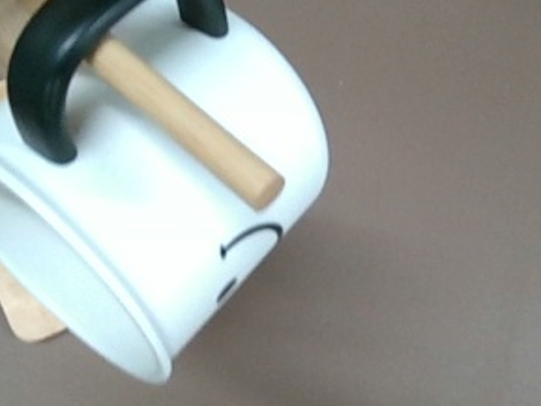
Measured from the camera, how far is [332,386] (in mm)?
484

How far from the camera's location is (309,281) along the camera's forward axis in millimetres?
493

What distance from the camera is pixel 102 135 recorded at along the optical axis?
0.19m

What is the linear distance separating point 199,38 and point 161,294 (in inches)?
2.87

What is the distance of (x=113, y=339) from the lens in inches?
8.83

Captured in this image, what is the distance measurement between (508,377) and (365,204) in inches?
6.20

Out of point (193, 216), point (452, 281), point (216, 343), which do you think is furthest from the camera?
point (452, 281)

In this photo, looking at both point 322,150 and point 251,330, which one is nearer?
point 322,150

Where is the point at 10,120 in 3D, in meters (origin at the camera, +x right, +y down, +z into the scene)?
(-0.068, -0.022, 0.192)

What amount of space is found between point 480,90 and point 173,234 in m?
0.40

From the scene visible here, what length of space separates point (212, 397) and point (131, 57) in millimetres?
344

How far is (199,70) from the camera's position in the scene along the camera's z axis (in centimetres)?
20.1

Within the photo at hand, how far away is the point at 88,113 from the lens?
189mm

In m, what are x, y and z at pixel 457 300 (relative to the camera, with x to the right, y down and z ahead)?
(0.132, 0.069, 0.507)

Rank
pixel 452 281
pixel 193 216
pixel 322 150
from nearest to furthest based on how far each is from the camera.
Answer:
1. pixel 193 216
2. pixel 322 150
3. pixel 452 281

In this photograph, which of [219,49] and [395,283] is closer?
[219,49]

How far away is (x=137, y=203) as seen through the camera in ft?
0.61

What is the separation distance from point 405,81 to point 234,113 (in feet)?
1.15

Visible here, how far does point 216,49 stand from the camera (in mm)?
206

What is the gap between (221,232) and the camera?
0.658ft

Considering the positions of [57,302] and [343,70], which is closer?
[57,302]

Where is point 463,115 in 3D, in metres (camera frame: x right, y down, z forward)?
(0.142, -0.065, 0.530)

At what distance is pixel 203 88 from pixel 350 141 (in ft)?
1.06
